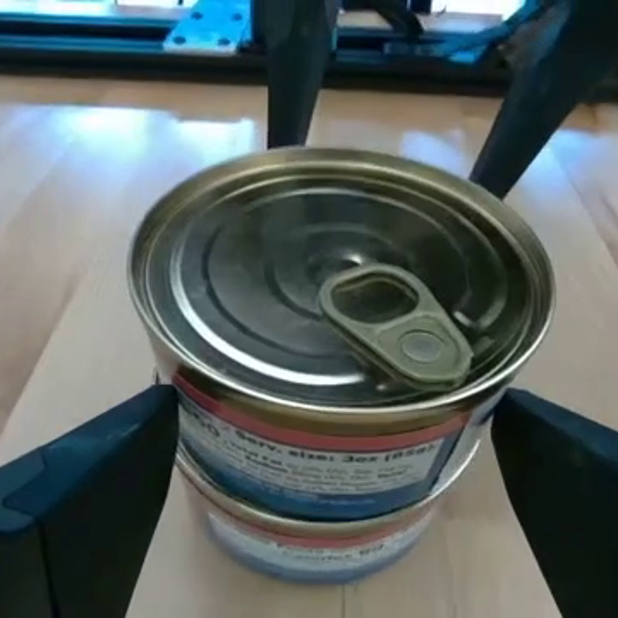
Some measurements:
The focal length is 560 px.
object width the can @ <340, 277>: 76 millimeters
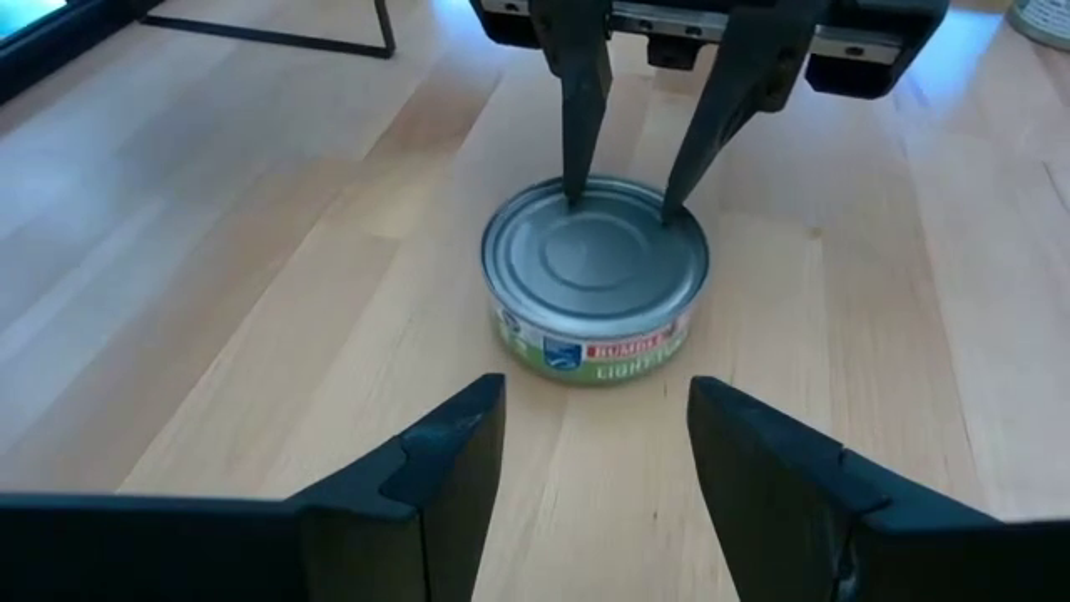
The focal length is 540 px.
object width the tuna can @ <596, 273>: 78 millimeters
